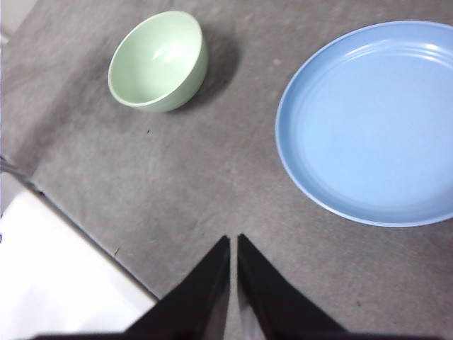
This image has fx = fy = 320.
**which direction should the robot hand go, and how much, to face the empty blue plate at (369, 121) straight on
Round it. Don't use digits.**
thirteen centimetres to the right and zero centimetres up

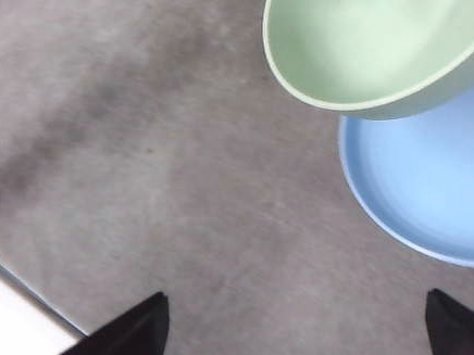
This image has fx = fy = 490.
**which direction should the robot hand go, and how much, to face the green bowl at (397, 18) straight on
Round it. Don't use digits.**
six centimetres to the right and six centimetres up

